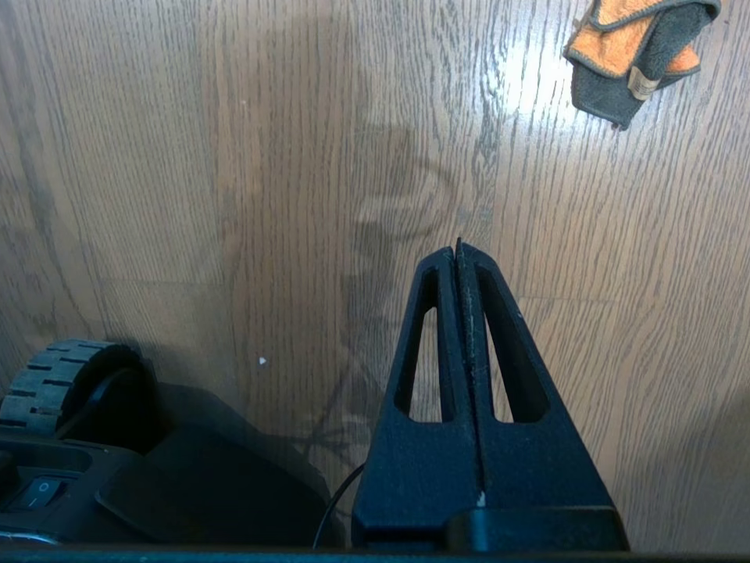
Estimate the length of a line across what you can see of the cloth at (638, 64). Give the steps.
True span ≈ 8.8 cm
Opposite edges: (573, 64), (699, 64)
Span in the image = 699 − 573 = 126 px
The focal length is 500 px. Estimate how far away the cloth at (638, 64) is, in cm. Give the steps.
Distance = focal length × true span ÷ span in the image = 500 × 8.8 ÷ 126 = 34.9 cm
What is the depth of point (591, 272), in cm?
45.9
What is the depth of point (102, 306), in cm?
50.3
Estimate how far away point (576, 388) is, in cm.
50.4
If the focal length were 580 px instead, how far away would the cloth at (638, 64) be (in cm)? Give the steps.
Distance = focal length × true span ÷ span in the image = 580 × 8.8 ÷ 126 = 40.5 cm
